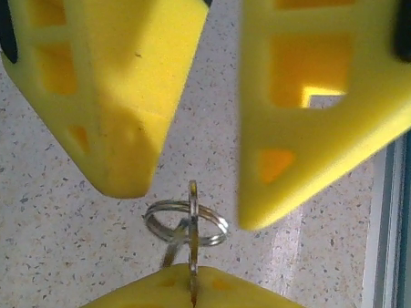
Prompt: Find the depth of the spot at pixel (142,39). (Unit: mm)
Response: About 76 mm from the camera.

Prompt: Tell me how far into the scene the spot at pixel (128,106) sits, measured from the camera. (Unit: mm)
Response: The spot at pixel (128,106) sits about 73 mm away.

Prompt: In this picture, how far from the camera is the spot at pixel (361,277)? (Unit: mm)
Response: Maybe 278 mm.

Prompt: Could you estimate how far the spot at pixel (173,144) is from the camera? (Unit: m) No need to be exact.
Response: About 0.27 m from the camera.

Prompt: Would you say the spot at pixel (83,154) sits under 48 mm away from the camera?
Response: no

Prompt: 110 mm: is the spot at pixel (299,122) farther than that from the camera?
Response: no

